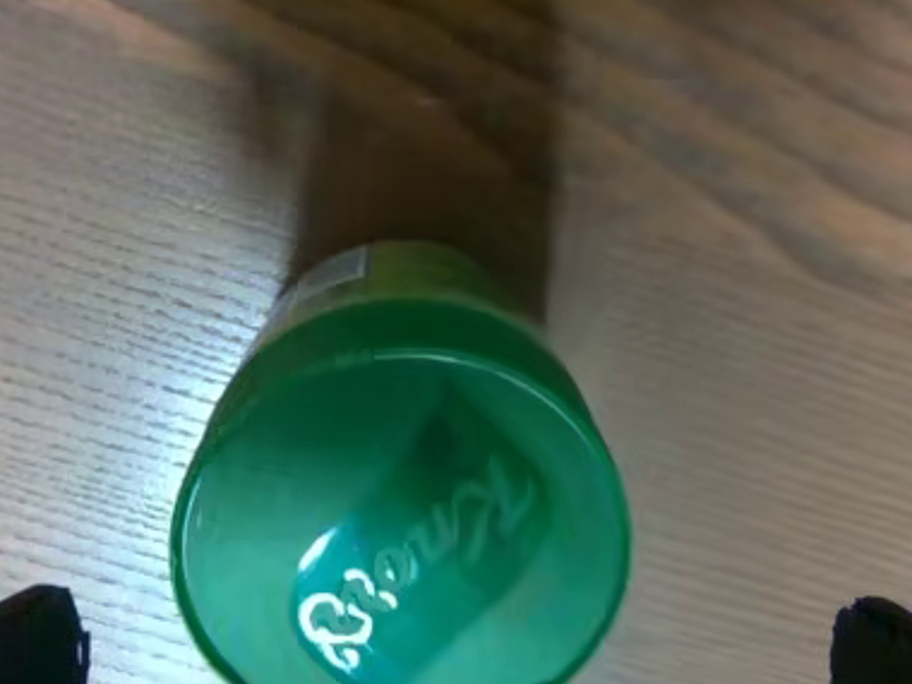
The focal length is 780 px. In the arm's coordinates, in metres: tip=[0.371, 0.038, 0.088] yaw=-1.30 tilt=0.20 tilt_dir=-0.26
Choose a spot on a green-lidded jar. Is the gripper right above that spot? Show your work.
Green-lidded jar: pixel (399, 548)
Where the gripper would land: (438, 562)
Error right in the picture ≈ -0.006 m
Error up in the picture ≈ 0.003 m
Picture right, in the arm's axes = (cos(yaw), sin(yaw)) = (cos(-1.30), sin(-1.30)) = (0.267, -0.964)
Picture up, in the arm's axes = (-sin(yaw), cos(yaw)) = (0.964, 0.267)
Move = error right * picture right + error up * picture up = -0.006 * (0.267, -0.964) + 0.003 * (0.964, 0.267) = (0.001, 0.007) m
New position = tip + move = (0.371, 0.038) + (0.001, 0.007) = (0.372, 0.045) m
Length of the move = sqrt(0.001^2 + 0.007^2) = 0.007 m
Lined up (within 0.02 m)? 0.007 < 0.02, so yes
